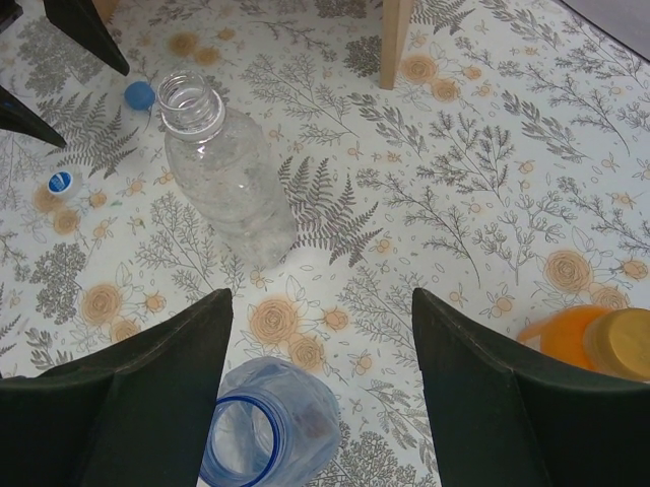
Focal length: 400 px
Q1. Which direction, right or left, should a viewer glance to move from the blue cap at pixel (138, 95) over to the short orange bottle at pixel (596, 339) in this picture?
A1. right

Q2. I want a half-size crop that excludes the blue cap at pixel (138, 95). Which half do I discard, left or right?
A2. left

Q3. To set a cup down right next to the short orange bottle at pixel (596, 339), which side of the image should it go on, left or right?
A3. right

